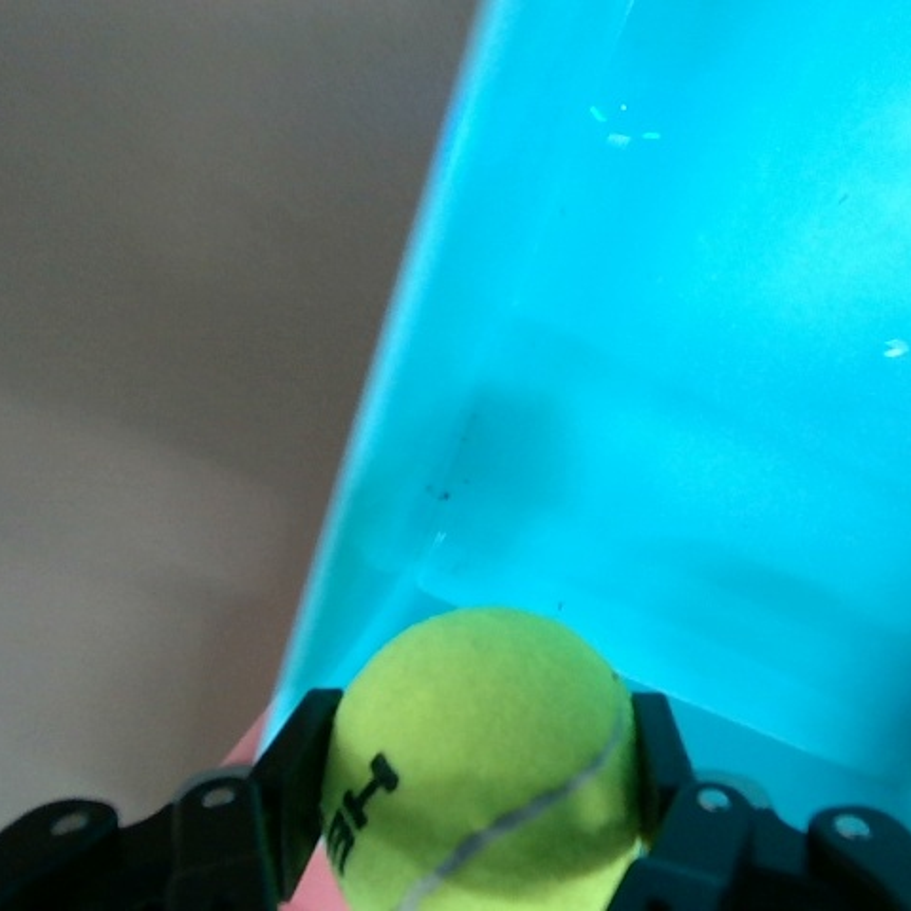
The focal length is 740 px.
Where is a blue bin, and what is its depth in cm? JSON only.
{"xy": [756, 388], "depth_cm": 22.1}
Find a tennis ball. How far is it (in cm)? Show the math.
Location: (483, 769)
Edge pixels: (329, 759), (634, 759)
Size in pixels = 634 - 329 = 305 px
Actual size ≈ 5.6 cm
Depth = focal length × actual size / size in pixels = 740 × 5.6 / 305 = 13.6 cm
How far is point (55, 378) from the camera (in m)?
0.250
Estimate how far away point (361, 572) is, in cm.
21.1
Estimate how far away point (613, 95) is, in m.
0.194
